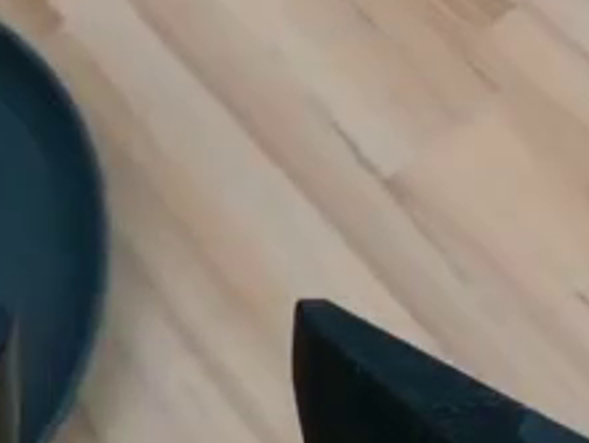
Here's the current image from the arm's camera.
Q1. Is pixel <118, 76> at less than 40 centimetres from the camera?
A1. yes

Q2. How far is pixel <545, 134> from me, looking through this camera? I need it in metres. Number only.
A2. 0.284

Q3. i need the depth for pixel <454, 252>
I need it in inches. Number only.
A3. 10.7

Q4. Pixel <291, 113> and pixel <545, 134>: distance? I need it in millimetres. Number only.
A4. 75

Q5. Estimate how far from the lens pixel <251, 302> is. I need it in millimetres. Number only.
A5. 264

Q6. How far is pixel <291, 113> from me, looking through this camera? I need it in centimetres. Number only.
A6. 28.3

